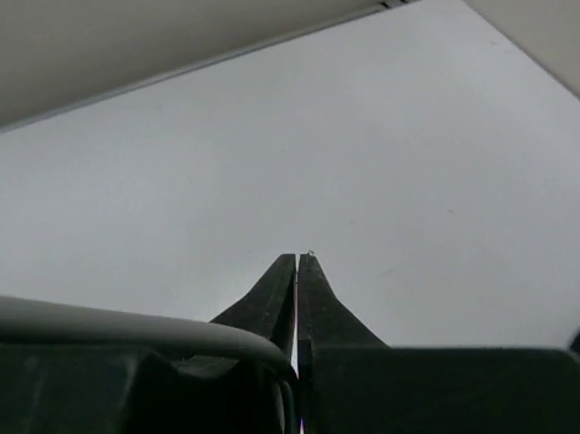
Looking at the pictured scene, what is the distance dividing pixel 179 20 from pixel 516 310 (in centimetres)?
53.7

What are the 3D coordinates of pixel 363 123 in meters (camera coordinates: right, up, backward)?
(0.085, 0.108, -0.554)

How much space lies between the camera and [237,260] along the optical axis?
465mm

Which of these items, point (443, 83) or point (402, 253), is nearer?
point (402, 253)

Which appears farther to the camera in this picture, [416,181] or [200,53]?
[200,53]

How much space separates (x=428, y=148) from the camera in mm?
524

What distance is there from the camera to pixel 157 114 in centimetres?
59.4

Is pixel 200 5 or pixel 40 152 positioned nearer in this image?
pixel 40 152

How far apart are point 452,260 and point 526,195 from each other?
114 millimetres

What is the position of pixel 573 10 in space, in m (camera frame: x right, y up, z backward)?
(0.312, 0.228, -0.508)

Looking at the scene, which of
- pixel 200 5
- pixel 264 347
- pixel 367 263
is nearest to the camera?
pixel 264 347

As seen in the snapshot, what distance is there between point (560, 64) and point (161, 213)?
0.492m

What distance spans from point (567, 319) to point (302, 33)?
492mm

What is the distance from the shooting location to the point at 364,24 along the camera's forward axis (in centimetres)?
66.5

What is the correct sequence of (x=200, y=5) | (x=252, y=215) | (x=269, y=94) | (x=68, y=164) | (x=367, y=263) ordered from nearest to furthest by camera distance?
1. (x=367, y=263)
2. (x=252, y=215)
3. (x=68, y=164)
4. (x=269, y=94)
5. (x=200, y=5)

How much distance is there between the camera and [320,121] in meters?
0.562

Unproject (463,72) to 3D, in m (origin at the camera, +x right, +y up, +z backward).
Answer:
(0.217, 0.182, -0.590)

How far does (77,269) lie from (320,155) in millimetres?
271

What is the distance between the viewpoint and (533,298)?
1.360 ft

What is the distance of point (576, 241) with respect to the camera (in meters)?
0.442

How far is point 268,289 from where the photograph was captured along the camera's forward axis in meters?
0.113

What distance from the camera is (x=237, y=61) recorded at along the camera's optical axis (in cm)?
64.1

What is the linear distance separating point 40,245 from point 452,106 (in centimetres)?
47.3
